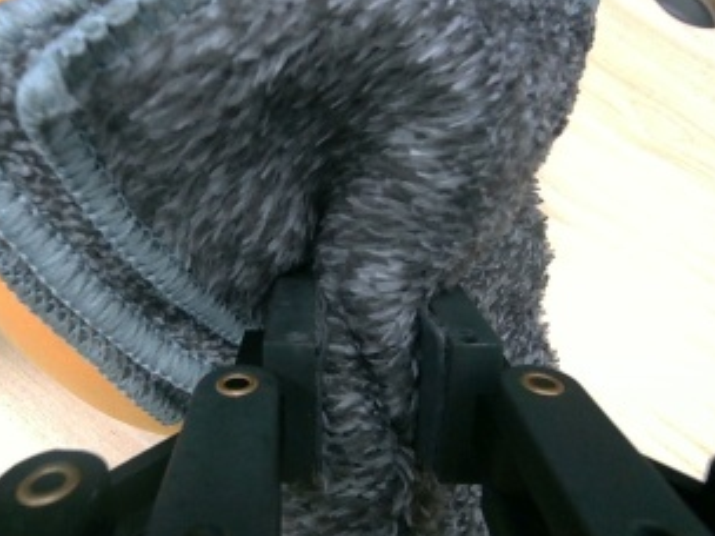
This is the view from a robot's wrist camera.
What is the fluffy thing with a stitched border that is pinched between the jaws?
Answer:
A grey plush cloth
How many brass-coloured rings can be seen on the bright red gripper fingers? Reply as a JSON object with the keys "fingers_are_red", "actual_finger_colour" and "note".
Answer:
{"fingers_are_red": false, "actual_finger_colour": "black", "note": "The gripper fingers are black, not red; three brass-coloured rings are clearly visible on the gripper."}
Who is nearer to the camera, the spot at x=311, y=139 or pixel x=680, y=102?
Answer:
The spot at x=311, y=139
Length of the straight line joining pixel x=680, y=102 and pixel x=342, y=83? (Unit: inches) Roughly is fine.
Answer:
Approximately 9in
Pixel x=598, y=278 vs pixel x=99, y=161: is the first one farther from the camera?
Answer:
Yes
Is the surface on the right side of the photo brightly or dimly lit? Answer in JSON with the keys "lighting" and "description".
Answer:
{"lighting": "bright", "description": "The pale surface on the right is brightly lit and looks nearly washed out in places."}
